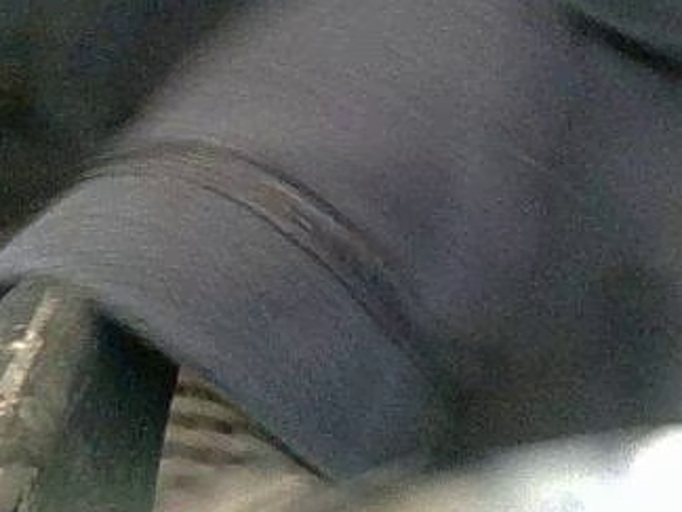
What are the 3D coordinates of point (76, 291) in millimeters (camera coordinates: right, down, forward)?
(-22, 3, 75)

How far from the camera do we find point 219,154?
3.65 inches

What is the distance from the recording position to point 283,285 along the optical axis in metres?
0.087

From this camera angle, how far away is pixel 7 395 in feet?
0.218

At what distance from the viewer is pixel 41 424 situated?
2.56 inches

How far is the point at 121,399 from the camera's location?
7.6 centimetres

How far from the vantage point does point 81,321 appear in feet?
0.239

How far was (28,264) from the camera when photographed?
0.079 metres

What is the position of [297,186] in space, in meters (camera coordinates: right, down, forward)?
(-0.005, -0.008, 0.095)

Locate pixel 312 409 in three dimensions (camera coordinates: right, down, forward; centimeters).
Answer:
(-0.3, 1.5, 8.8)

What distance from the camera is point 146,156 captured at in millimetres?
91

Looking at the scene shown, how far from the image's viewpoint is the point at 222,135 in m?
0.096
